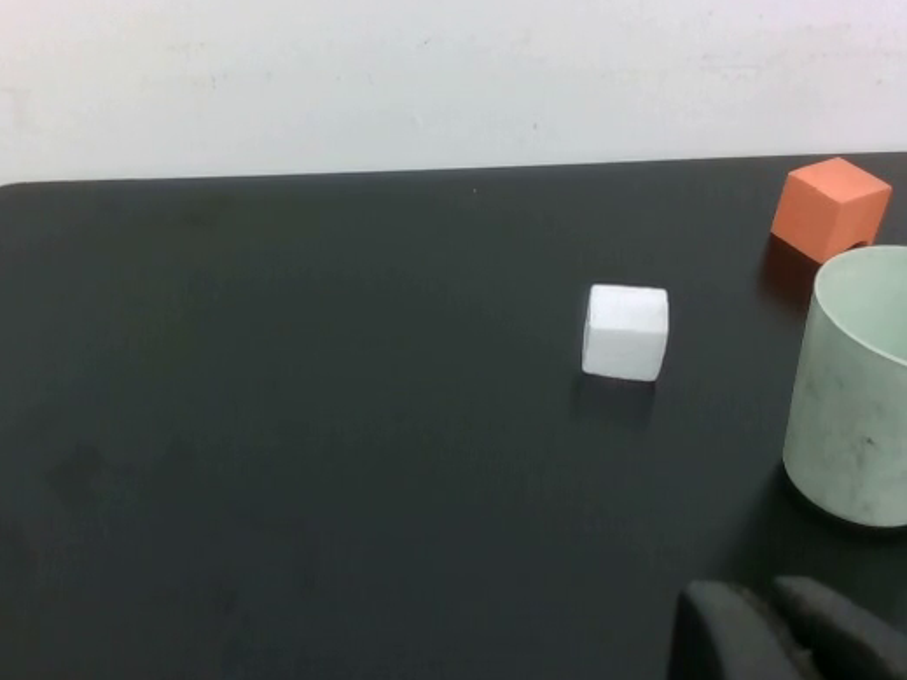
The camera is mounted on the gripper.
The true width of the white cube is 3 centimeters.
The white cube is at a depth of 46 centimeters.
